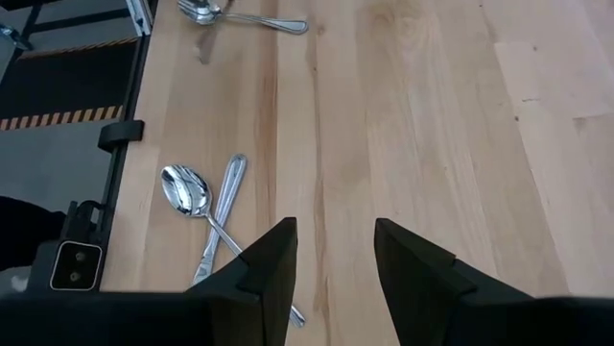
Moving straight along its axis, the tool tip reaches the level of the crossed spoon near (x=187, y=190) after 7.2 in.
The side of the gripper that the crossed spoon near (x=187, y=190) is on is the left.
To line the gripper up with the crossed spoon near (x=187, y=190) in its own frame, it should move 5.1 in left and 2.6 in down.
